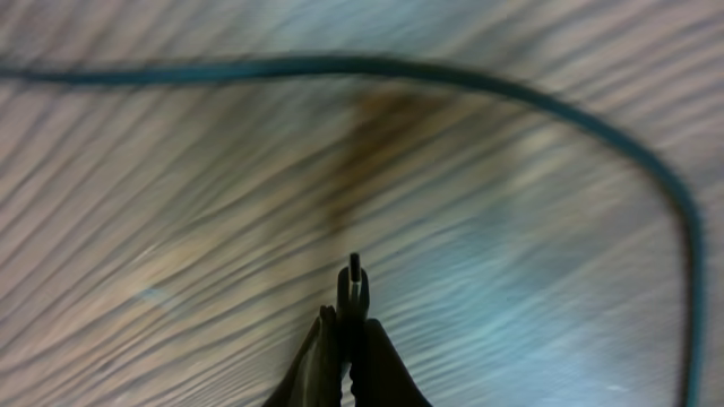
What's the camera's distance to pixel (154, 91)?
Its depth is about 4.6 in.

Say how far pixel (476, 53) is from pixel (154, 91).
Roughly 4.0 in in a straight line.

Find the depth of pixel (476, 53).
It's 4.2 in away.

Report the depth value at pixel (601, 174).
About 4.5 in from the camera.

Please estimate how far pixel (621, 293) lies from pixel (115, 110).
7.1 in or so.

